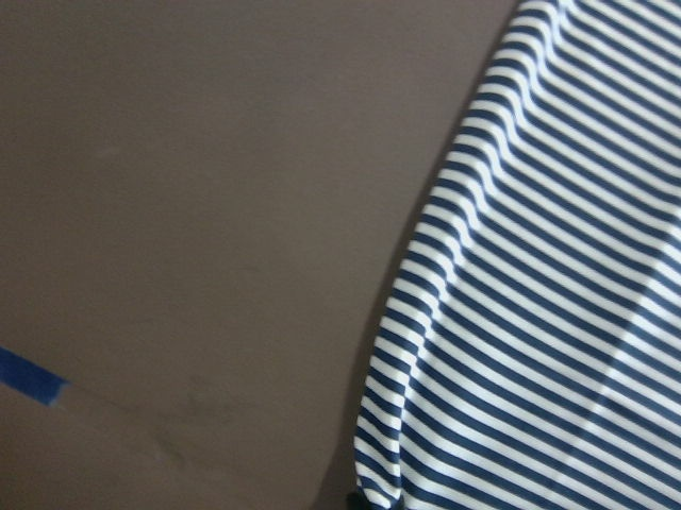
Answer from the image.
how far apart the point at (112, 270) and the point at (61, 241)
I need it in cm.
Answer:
2.1
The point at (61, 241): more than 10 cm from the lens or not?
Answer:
Yes.
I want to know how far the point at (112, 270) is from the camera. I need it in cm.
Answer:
17.4
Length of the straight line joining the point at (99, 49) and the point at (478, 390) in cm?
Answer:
18.2
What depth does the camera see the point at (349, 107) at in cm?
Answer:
17.9
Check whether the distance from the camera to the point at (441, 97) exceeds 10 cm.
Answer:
Yes.
